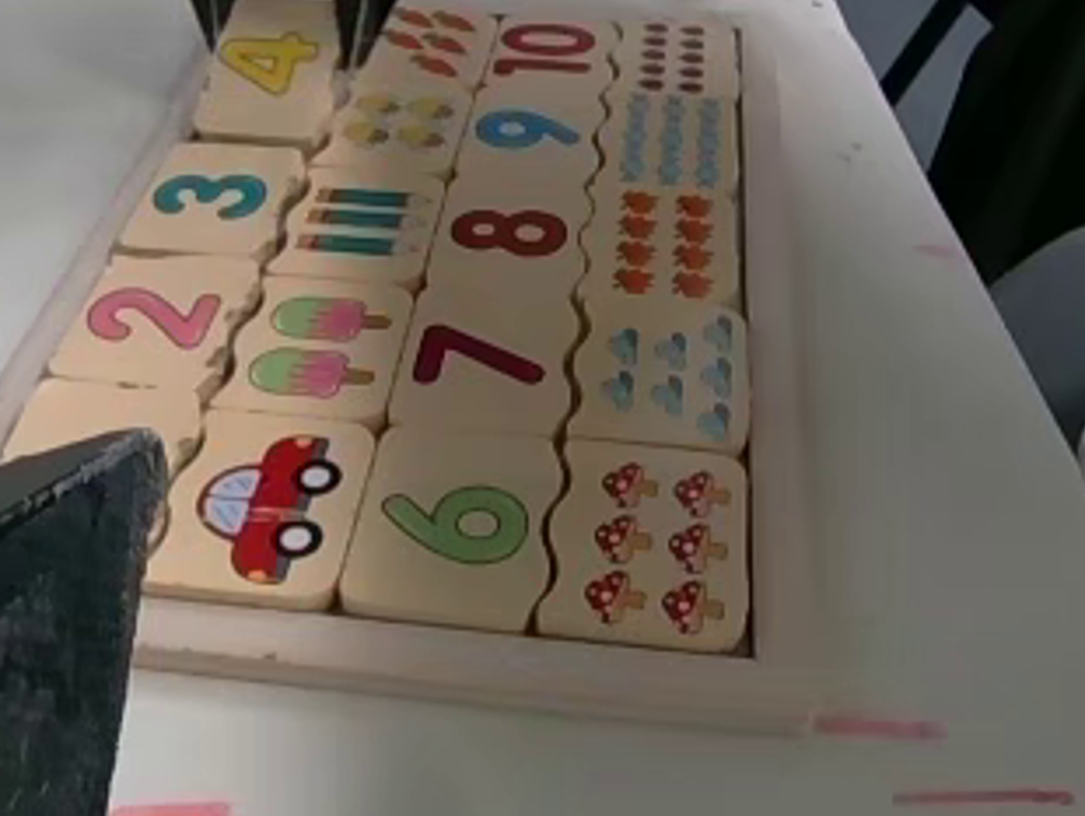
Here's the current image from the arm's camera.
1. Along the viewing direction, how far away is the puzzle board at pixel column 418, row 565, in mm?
~191 mm
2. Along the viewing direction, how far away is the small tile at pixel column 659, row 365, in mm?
~227 mm
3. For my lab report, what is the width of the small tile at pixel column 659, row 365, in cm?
~2.8 cm
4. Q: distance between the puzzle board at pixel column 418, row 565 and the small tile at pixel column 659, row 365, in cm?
~5.8 cm
